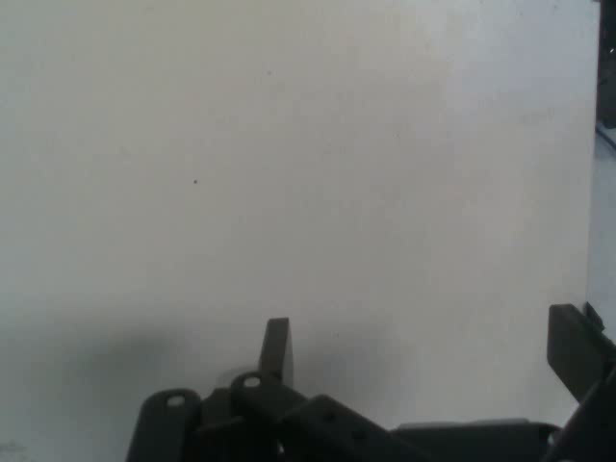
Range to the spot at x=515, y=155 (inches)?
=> Along the camera's viewing axis, the spot at x=515, y=155 is 11.8 in out.
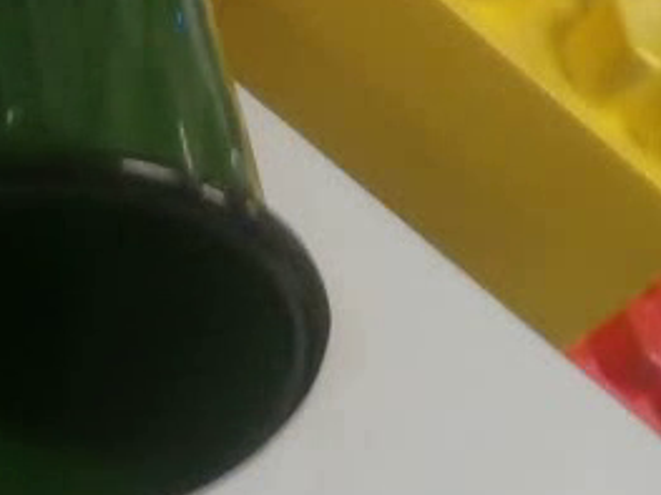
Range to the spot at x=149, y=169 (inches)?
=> Along the camera's viewing axis, the spot at x=149, y=169 is 7.7 in out.
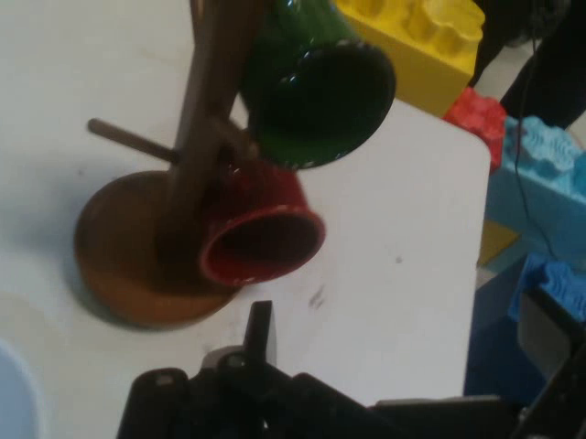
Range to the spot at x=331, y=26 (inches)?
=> Along the camera's viewing axis, the spot at x=331, y=26 is 11.3 in out.
